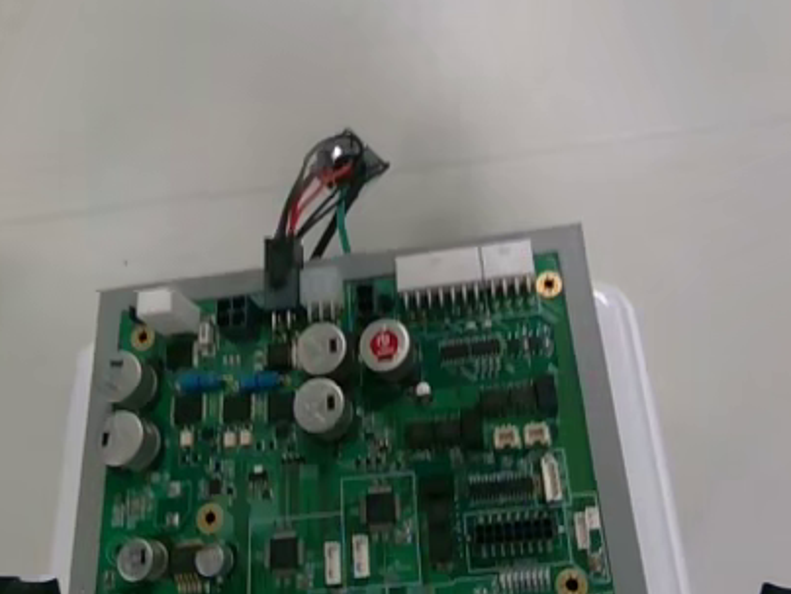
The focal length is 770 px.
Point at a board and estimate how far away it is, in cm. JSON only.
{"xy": [459, 514], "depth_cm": 24.9}
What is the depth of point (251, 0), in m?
0.573
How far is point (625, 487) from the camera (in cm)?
23.9
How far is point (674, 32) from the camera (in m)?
0.495
